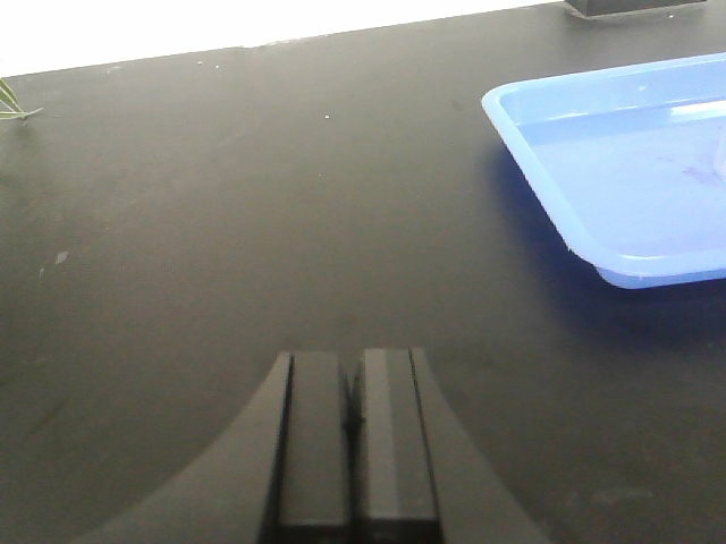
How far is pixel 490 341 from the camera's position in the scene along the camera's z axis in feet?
0.911

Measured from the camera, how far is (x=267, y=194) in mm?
427

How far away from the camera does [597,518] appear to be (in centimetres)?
20.4

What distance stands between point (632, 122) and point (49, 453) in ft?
1.470

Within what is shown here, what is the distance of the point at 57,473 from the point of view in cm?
24.5

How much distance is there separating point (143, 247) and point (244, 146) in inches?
6.12

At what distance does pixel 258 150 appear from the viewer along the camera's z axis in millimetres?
495

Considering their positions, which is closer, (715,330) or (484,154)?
(715,330)

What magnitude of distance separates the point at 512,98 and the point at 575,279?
0.207m

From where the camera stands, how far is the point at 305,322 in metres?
0.305

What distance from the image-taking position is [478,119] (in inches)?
19.15

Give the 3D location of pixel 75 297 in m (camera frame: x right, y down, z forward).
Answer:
(-0.172, 0.031, 0.349)

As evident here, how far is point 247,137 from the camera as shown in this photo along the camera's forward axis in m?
0.518

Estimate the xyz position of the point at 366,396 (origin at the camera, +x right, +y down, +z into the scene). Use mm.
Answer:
(3, 25, 95)

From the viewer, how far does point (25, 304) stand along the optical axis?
13.72 inches

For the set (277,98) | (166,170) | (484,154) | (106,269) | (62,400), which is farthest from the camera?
(277,98)

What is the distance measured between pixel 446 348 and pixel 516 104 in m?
0.263

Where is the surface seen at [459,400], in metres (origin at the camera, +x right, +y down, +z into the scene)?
(0.049, 0.069, 0.252)

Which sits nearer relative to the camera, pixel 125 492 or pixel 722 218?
pixel 125 492

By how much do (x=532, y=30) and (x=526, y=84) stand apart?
0.259 metres

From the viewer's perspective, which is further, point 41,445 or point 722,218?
point 722,218

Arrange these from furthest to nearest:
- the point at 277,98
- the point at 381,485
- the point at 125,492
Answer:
the point at 277,98, the point at 125,492, the point at 381,485

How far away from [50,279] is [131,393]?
0.136 meters
